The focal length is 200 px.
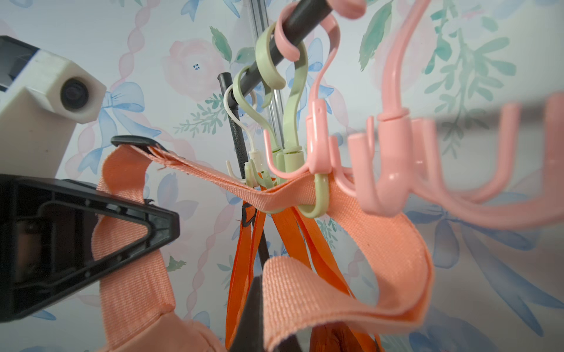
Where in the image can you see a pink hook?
(320, 152)

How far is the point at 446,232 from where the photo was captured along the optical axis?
0.281 metres

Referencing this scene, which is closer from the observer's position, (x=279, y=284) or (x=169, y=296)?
(x=279, y=284)

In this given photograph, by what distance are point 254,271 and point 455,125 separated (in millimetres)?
356

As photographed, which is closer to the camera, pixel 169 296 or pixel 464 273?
pixel 169 296

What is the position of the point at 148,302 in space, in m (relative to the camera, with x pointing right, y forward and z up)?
(-0.076, 0.124, -0.074)

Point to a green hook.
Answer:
(319, 198)

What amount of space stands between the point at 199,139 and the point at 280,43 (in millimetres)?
437

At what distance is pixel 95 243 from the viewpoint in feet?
0.389

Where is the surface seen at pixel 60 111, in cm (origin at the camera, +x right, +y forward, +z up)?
(-13.1, 12.3, 3.8)

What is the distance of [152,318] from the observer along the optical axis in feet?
0.407

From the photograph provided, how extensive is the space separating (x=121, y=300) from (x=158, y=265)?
0.026 meters

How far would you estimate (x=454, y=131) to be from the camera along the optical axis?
251 mm

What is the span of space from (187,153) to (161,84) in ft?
0.526

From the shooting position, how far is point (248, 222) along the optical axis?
25.9cm

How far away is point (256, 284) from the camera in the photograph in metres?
0.085

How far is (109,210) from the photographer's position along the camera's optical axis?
113 millimetres

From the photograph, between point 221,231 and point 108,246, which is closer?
point 108,246

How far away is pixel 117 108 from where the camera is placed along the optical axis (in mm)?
431
